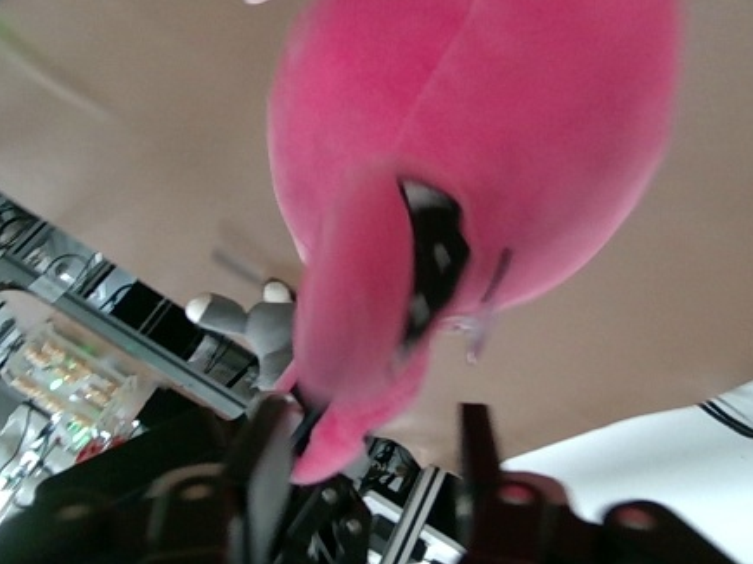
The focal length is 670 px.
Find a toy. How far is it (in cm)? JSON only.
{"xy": [471, 99], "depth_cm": 18.8}
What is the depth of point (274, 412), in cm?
15.3
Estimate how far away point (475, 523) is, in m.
0.111
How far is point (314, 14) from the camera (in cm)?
21.6
